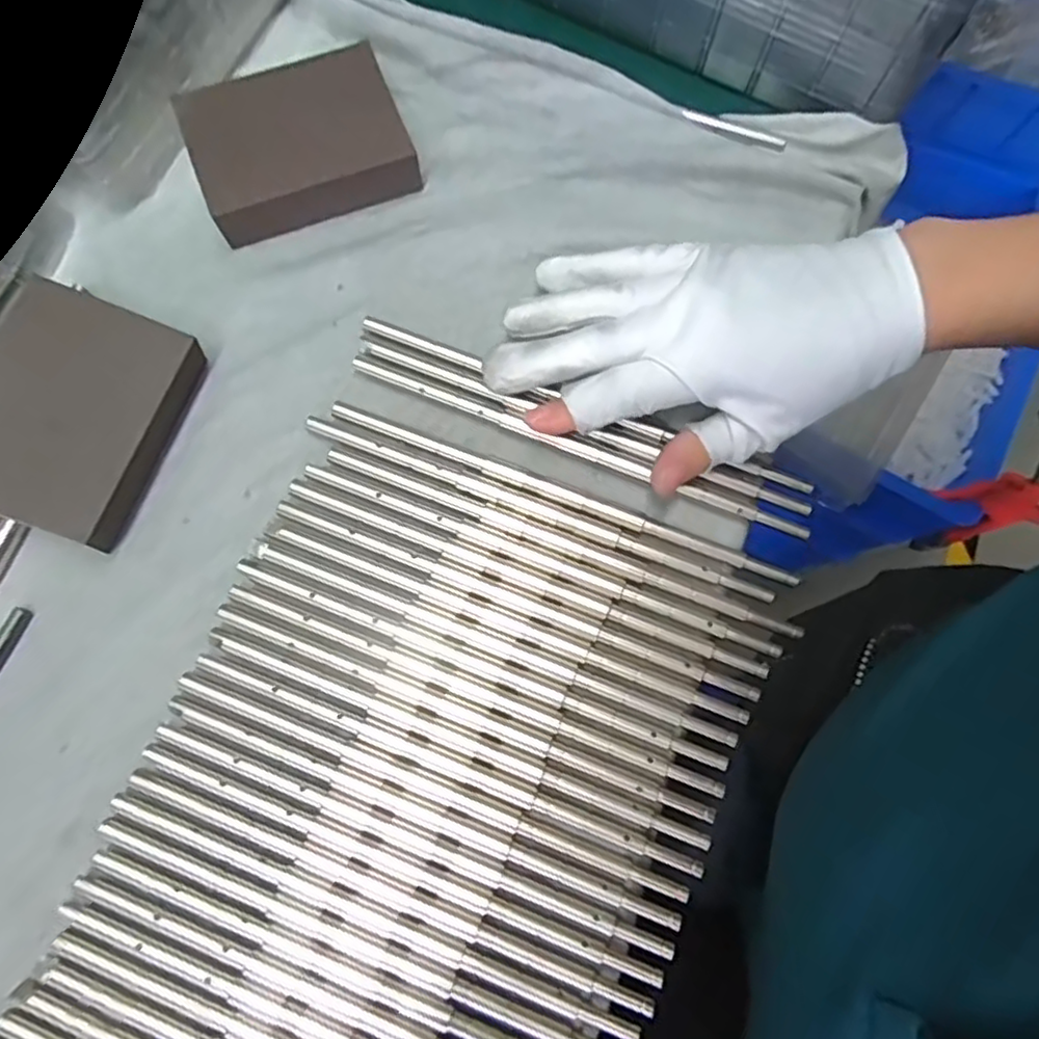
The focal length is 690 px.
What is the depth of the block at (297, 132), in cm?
32.8
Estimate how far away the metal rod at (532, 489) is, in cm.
29.6
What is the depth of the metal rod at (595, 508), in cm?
29.8
